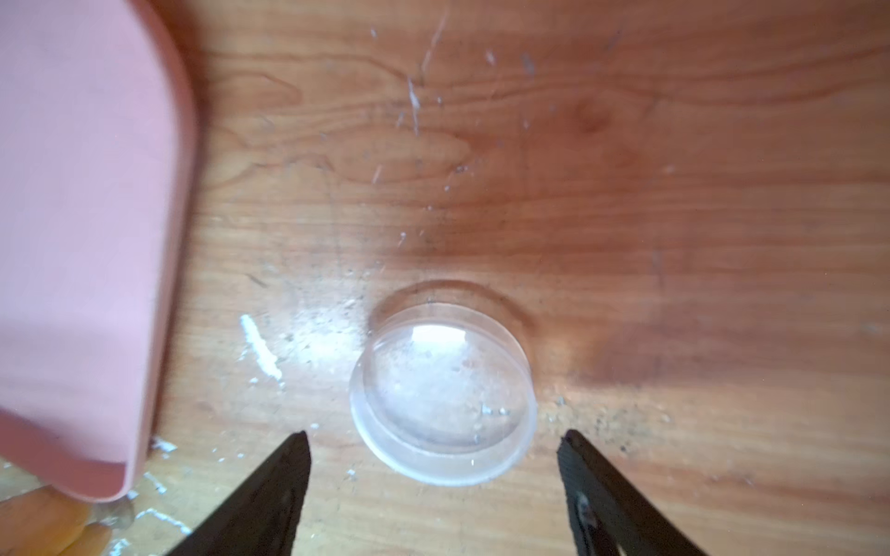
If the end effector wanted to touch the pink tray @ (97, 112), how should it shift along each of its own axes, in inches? 4.3 inches to the left, 3.4 inches up, 1.8 inches forward
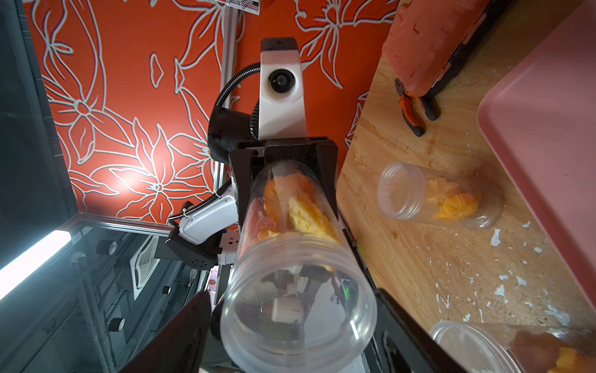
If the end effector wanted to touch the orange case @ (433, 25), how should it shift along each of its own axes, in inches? 8.5 inches to the right, 5.7 inches up, 12.8 inches forward
